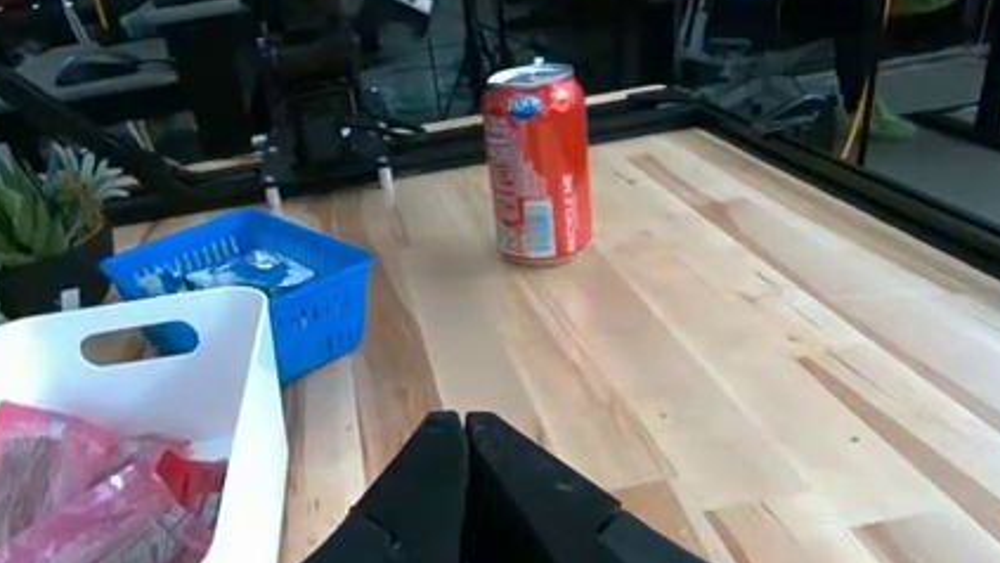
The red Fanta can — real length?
0.128 metres
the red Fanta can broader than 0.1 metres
nope
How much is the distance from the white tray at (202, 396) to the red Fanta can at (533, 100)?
0.263 metres
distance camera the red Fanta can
0.469 metres
